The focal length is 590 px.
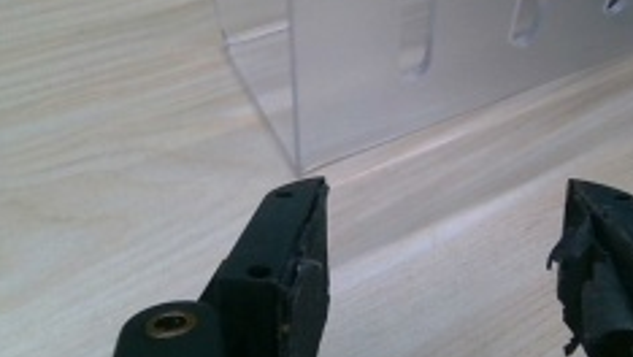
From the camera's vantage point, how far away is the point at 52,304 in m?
0.158

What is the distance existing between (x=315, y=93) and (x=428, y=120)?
0.161 ft

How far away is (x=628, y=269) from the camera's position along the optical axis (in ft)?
0.253

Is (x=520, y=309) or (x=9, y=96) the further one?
(x=9, y=96)

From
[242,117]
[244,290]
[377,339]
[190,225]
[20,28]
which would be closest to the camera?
[244,290]

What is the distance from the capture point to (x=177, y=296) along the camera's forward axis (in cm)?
15.8

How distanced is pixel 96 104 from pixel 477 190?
0.409ft

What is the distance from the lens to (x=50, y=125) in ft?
0.640

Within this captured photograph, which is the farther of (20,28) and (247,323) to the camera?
(20,28)

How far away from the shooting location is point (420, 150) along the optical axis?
18.7cm

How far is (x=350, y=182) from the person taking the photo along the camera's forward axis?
18.0 cm

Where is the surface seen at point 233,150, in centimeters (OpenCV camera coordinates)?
(-2.5, -0.9, 18.8)

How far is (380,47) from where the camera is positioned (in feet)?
0.496

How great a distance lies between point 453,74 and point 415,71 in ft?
0.043

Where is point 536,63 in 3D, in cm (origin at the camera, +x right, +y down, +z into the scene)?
(7.4, -3.9, 18.9)

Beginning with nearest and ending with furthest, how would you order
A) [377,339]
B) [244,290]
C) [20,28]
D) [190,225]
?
[244,290], [377,339], [190,225], [20,28]

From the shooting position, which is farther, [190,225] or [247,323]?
[190,225]

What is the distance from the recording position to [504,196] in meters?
0.175

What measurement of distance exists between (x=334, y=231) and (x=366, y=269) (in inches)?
0.60

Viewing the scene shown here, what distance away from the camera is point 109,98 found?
20.2cm

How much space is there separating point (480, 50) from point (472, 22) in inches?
0.53

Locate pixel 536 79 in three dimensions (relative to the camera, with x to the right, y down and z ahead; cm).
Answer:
(7.7, -3.5, 19.8)
